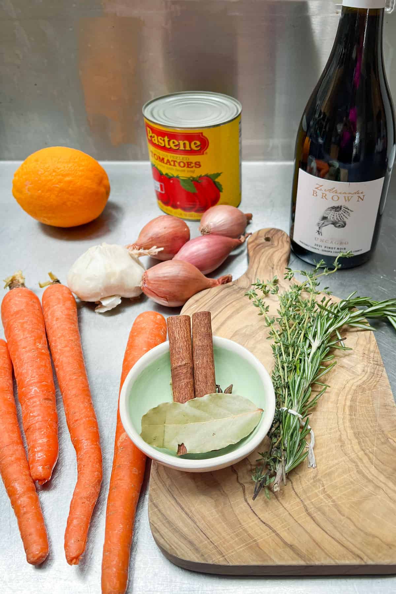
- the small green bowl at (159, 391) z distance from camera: 0.491 m
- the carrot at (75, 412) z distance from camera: 0.501 m
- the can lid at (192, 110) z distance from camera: 0.655 m
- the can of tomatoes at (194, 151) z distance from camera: 0.620 m
